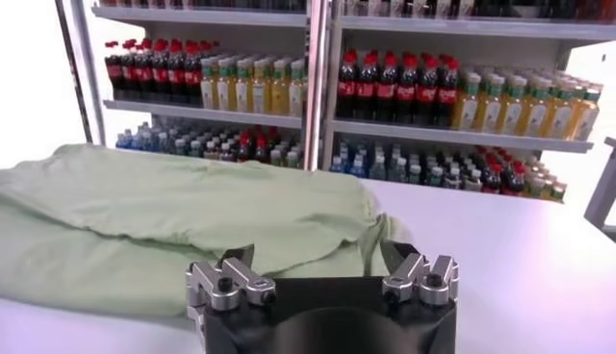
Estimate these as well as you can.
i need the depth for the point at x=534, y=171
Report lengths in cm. About 117.9 cm.
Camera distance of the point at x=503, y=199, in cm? About 46.3 cm.
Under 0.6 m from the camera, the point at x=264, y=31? No.
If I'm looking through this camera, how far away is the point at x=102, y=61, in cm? About 197.9 cm.
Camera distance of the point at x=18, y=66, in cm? About 206.9 cm.
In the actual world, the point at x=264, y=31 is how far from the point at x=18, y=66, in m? About 1.820 m.
